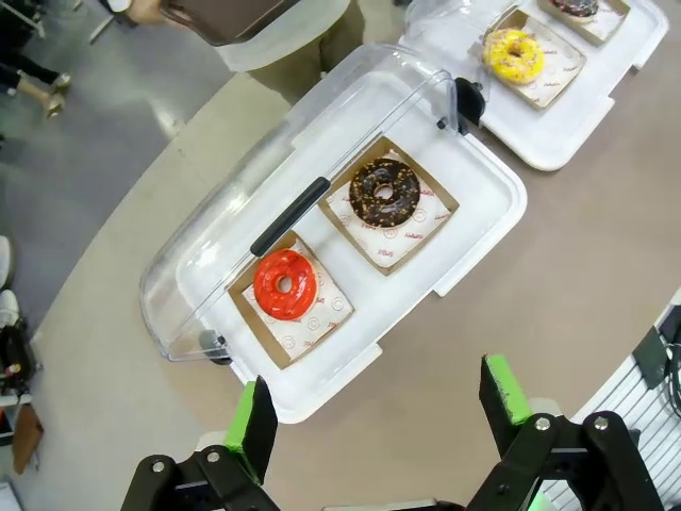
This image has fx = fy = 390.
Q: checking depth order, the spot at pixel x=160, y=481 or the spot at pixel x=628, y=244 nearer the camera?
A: spot at pixel x=160, y=481
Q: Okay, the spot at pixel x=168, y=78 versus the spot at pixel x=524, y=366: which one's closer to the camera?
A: spot at pixel x=524, y=366
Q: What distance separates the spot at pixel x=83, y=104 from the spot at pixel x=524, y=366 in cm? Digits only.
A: 220.5
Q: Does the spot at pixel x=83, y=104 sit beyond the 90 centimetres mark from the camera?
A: Yes
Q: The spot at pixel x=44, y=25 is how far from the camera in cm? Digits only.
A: 185.5
